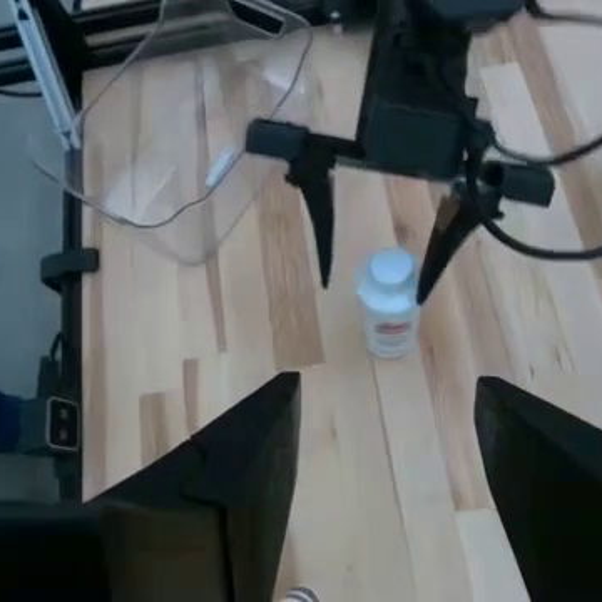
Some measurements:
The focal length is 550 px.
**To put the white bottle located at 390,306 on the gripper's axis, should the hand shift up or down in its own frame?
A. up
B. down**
B. down

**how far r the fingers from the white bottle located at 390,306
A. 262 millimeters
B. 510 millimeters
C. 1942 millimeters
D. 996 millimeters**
A. 262 millimeters

